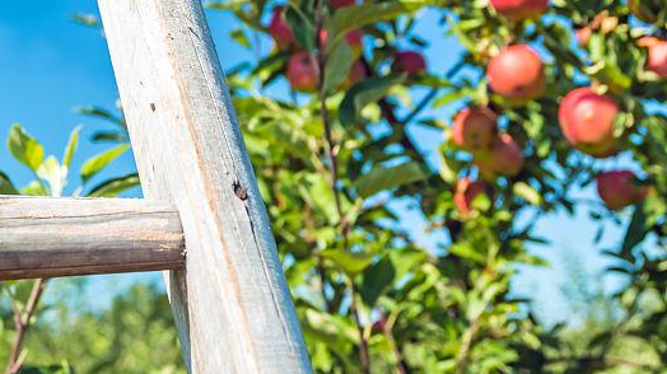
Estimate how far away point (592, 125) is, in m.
1.974
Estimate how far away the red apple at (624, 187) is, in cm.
217.4
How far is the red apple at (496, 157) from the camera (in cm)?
210.7
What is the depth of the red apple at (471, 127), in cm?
209.6
